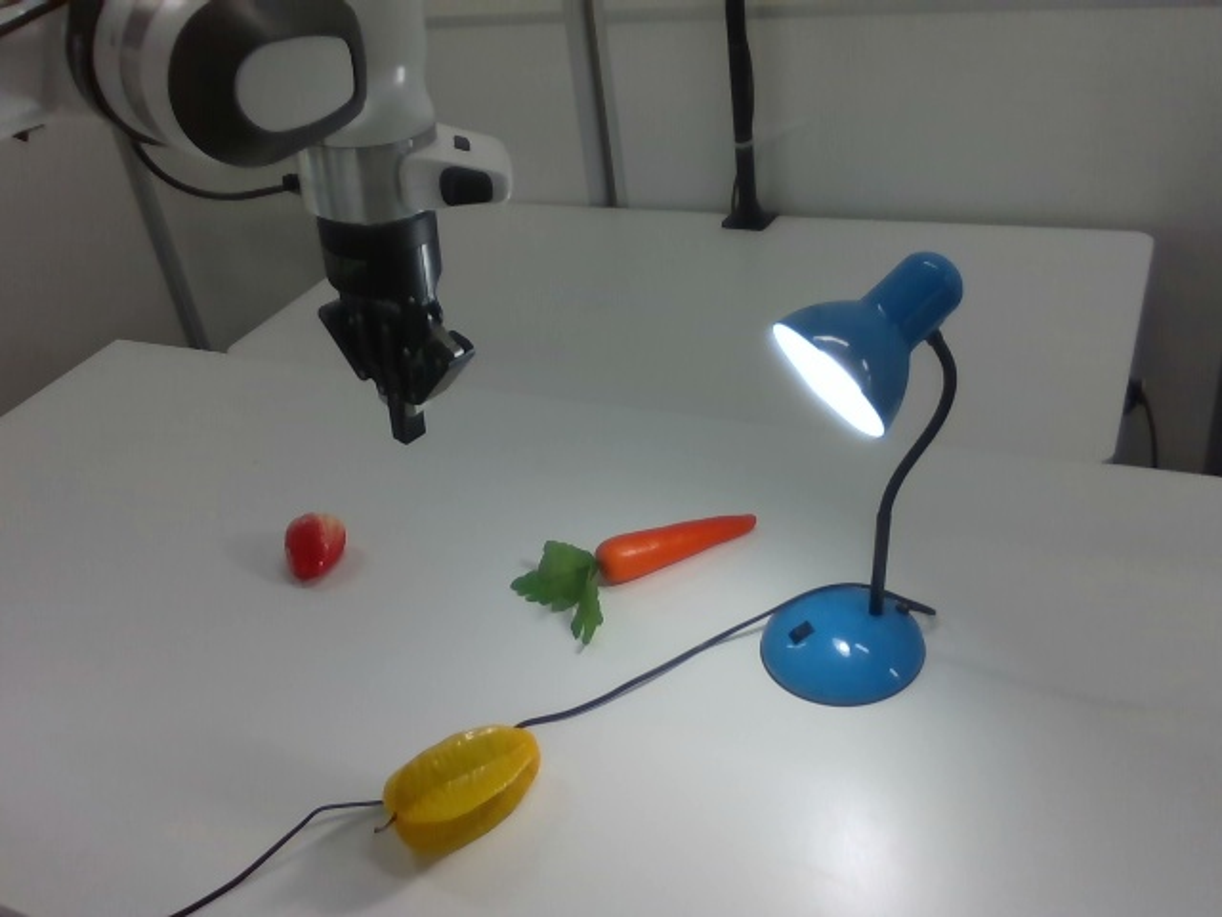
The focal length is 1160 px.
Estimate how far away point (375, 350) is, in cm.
78.8
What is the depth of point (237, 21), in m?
0.573
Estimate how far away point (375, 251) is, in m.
0.716
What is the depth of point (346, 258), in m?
0.723
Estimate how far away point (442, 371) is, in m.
0.759
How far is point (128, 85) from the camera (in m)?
0.598
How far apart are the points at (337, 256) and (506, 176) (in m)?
0.119
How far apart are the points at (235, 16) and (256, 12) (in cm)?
1.1
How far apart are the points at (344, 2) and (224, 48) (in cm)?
8.0
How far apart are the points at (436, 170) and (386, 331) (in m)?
0.119
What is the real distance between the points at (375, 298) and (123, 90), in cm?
19.0
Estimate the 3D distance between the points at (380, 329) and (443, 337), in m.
0.044
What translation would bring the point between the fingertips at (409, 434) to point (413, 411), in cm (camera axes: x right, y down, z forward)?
0.7, -1.5, -2.8
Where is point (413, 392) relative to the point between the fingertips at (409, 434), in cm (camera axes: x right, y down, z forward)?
1.1, -2.8, -4.9
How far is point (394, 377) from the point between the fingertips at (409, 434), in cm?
5.8
